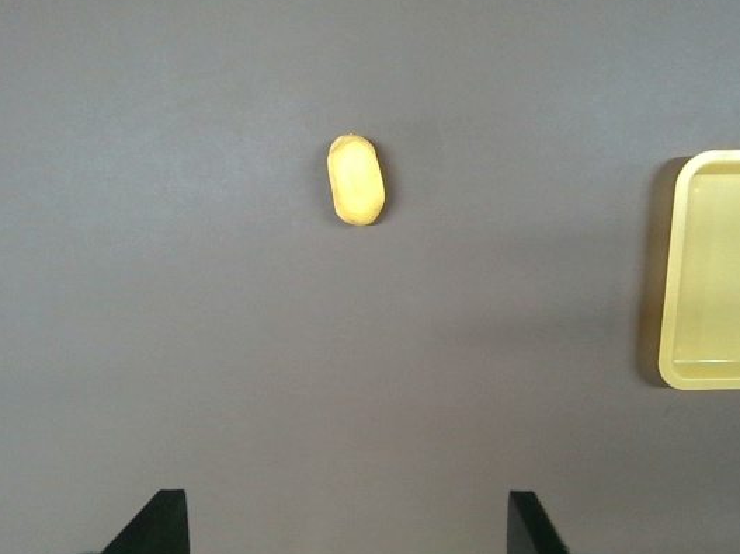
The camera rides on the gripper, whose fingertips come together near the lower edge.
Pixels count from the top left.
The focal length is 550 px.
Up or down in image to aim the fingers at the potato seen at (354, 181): Up
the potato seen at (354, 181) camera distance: 546 mm
